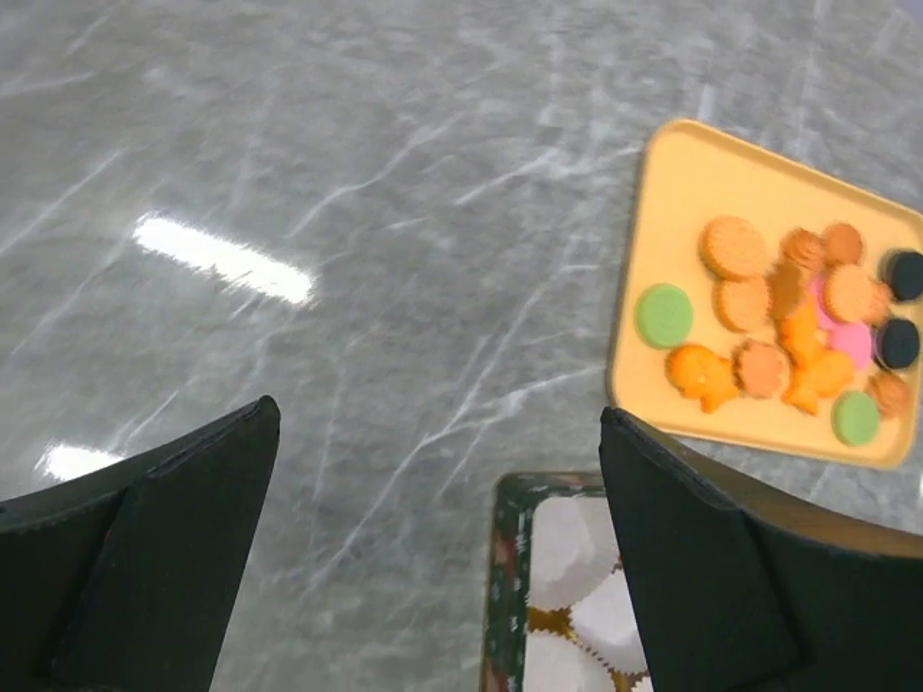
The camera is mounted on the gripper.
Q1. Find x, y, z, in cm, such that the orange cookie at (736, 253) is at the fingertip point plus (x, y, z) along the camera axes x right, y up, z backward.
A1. (20.5, 8.7, -25.4)

